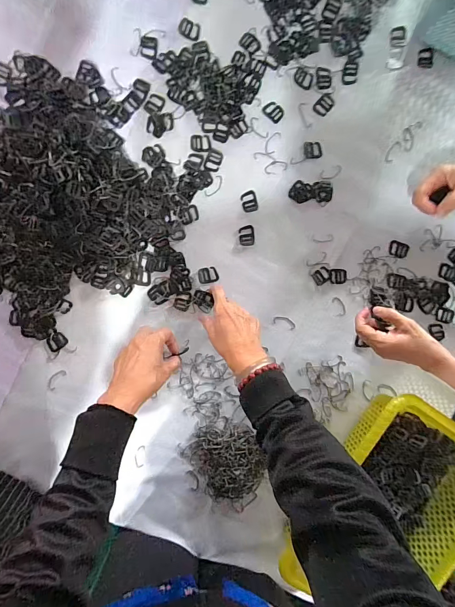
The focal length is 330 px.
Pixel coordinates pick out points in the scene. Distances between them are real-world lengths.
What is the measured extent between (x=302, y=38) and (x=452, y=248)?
0.428 meters

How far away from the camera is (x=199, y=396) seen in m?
0.574

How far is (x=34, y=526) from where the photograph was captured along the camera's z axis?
308mm

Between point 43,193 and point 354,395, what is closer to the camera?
point 43,193

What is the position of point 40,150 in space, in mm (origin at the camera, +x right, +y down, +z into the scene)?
(-277, -227, 492)

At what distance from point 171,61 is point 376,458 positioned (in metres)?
0.746

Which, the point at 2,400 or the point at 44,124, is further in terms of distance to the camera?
the point at 2,400

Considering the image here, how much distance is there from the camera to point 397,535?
295 mm

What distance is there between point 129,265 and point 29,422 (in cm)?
31.3

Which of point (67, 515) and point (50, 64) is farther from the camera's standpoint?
point (50, 64)

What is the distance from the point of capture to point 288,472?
0.348 m

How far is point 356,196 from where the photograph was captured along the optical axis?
556 mm

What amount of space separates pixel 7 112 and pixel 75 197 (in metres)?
0.173

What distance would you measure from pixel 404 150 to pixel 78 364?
653mm

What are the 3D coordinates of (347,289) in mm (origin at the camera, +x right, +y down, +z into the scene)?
(207, -24, 572)

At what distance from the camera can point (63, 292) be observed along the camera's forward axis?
53.7 centimetres

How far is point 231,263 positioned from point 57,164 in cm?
29.8

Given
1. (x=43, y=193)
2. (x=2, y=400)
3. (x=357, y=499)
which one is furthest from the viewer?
(x=2, y=400)

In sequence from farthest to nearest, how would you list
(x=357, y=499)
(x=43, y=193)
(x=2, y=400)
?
(x=2, y=400) > (x=43, y=193) > (x=357, y=499)

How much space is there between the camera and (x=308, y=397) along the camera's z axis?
588 mm

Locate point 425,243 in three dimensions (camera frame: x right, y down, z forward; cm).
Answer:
(34.3, -10.3, 57.5)

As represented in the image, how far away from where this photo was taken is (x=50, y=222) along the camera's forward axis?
504mm

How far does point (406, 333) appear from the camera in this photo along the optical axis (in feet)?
1.614
